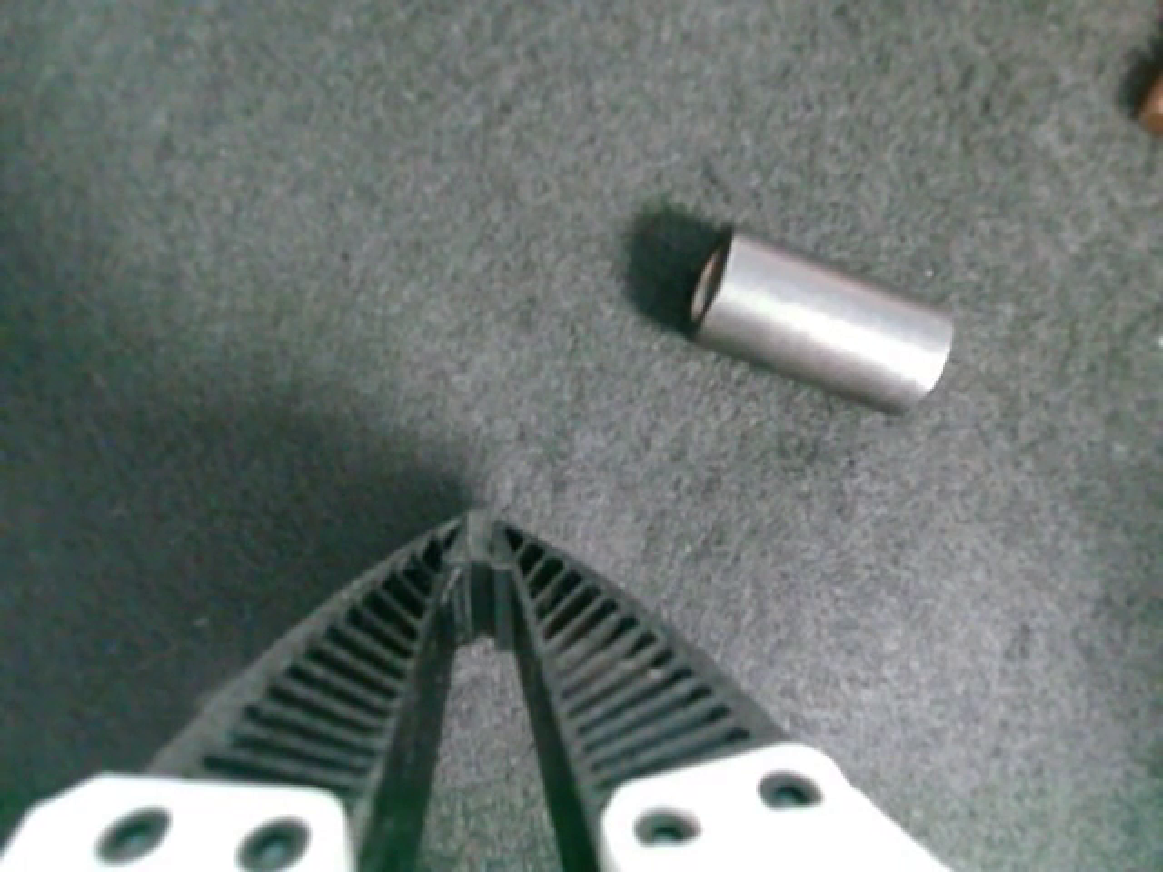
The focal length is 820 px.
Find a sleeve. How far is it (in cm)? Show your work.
Pixel: (822, 320)
Opposite edges: (698, 280), (941, 375)
Span in the image = √((941 − 698)² + (375 − 280)²) = 261 px
Actual span ≈ 3.7 cm
Distance = focal length × actual span ÷ span in the image = 820 × 3.7 ÷ 261 = 11.6 cm
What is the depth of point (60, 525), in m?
0.124
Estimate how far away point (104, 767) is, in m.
0.126
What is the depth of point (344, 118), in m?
0.124
